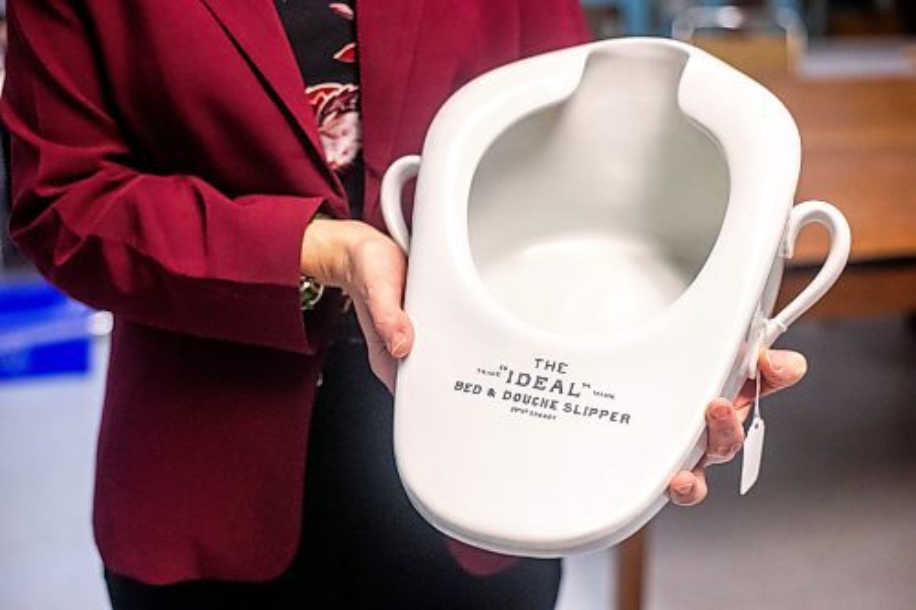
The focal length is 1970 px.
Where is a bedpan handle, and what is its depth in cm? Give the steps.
Position in the image: (821, 275)
Endpoints: (768, 347), (832, 206)
Apparent size = sqrt((832 - 768)**2 + (347 - 206)**2) = 155 px
True size ~ 9.5 cm
Distance = focal length * true size / apparent size = 1970 * 9.5 / 155 = 120.7 cm
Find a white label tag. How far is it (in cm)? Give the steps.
Position in the image: (752, 453)
Endpoints: (742, 495), (759, 416)
Apparent size = sqrt((759 - 742)**2 + (495 - 416)**2) = 81 px
True size ~ 5.1 cm
Distance = focal length * true size / apparent size = 1970 * 5.1 / 81 = 124.0 cm
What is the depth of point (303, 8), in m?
1.328
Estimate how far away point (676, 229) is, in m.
1.341
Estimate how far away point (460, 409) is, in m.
1.198
